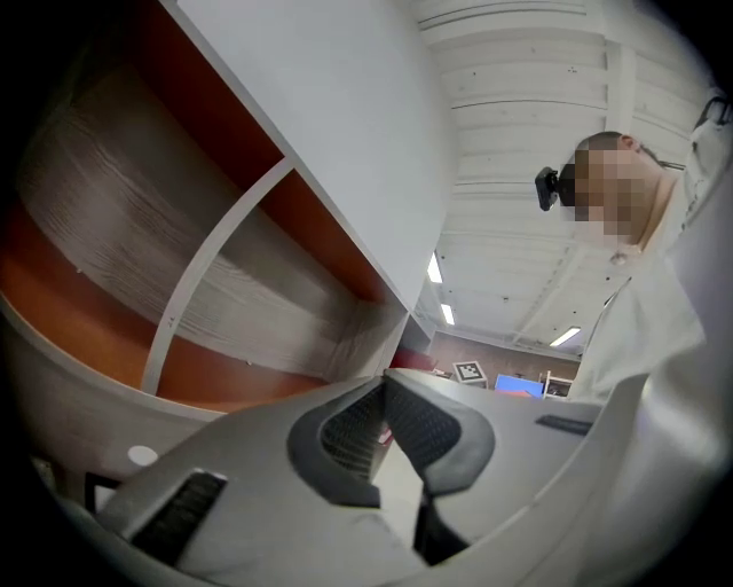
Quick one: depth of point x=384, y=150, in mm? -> It's about 395 millimetres away.
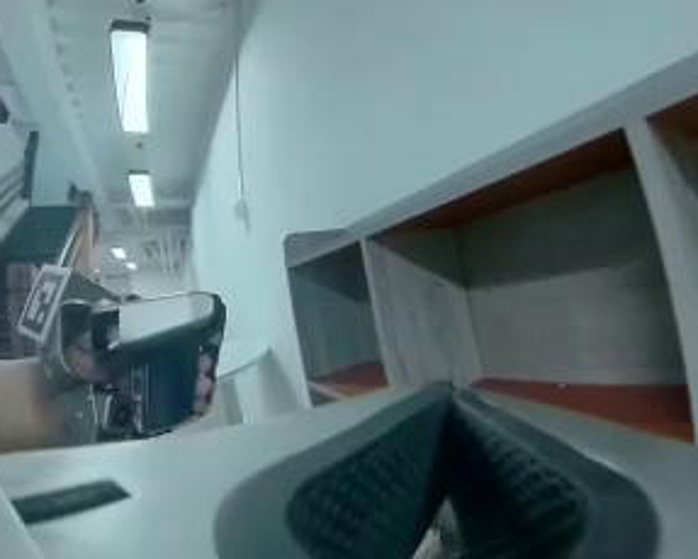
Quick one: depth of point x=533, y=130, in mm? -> It's about 322 millimetres away.
